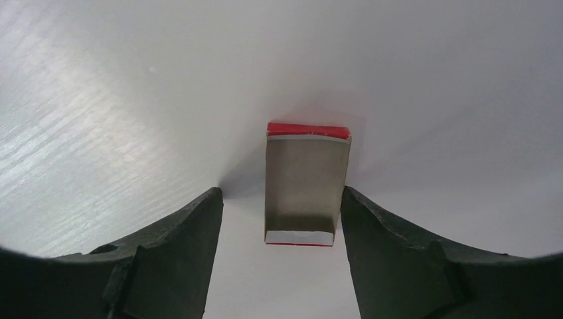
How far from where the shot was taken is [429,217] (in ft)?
0.53

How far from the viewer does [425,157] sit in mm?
141

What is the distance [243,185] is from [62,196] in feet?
0.32

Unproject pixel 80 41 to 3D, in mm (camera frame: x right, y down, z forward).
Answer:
(-81, -47, 113)

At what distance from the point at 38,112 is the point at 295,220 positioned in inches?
5.02

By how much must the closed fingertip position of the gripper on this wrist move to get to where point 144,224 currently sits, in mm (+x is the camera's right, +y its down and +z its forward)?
(-77, 19, 10)

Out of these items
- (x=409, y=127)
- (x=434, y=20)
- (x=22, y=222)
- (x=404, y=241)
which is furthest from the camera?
(x=22, y=222)

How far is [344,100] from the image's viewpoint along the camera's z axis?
127 mm

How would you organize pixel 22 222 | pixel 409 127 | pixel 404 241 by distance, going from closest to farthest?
1. pixel 404 241
2. pixel 409 127
3. pixel 22 222

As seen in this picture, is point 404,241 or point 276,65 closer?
point 404,241

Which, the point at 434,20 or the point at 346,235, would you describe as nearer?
the point at 434,20

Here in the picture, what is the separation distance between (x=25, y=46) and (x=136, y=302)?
0.12m

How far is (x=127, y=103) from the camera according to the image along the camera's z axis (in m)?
0.12

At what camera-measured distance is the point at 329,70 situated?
0.394 ft

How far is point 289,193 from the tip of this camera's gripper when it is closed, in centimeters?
1.4

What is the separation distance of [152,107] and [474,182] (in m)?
0.16

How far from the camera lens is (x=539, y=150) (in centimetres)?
14.0

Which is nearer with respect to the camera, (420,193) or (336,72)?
(336,72)

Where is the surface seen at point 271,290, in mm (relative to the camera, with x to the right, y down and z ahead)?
(-8, 87, 190)

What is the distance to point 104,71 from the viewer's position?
0.388 feet

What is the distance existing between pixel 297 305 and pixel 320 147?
5.08 inches

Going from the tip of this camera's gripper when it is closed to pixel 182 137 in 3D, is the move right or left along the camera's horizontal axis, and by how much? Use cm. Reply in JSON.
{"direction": "left", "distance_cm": 4.6}

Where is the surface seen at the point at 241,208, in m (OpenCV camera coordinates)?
(-0.023, 0.026, 0.156)

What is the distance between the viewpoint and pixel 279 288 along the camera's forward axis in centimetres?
19.0

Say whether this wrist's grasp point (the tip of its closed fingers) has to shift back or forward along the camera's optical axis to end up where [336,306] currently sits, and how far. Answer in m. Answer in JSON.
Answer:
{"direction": "forward", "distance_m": 0.051}

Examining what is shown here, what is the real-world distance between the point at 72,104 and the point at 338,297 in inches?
7.50

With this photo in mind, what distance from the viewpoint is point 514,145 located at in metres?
0.14
